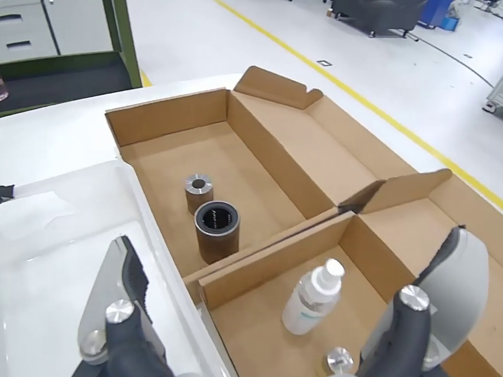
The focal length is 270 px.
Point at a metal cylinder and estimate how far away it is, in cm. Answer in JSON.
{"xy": [217, 220], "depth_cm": 32.3}
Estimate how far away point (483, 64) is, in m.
3.07
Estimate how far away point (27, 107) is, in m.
0.76
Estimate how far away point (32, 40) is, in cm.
137.2
